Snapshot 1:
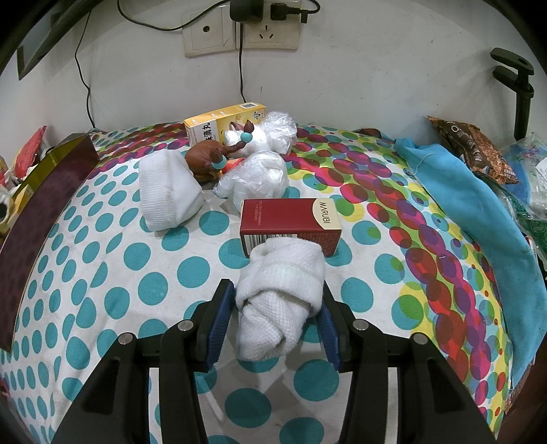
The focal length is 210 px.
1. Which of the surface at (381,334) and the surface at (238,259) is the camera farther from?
The surface at (238,259), it's more distant.
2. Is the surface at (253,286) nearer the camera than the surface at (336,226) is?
yes
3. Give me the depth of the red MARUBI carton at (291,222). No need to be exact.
The camera is 12 centimetres from the red MARUBI carton at (291,222).
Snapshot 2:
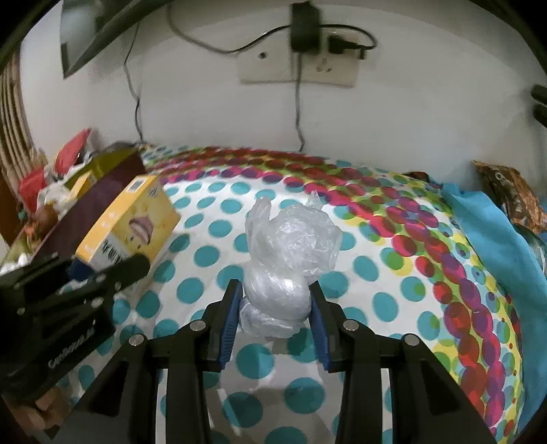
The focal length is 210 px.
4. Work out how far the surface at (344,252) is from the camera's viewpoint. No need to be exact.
Around 17 centimetres.
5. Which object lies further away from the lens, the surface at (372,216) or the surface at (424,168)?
It would be the surface at (424,168).
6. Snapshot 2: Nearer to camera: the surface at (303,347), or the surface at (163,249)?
Looks like the surface at (303,347).
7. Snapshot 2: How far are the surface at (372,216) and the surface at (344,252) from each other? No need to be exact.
It's about 6 centimetres.
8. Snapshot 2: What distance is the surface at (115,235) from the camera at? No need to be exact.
11 centimetres.
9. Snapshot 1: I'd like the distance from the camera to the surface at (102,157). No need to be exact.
Roughly 25 centimetres.
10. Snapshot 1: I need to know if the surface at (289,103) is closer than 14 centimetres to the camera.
no
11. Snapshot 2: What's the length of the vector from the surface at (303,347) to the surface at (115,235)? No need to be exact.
Roughly 14 centimetres in a straight line.
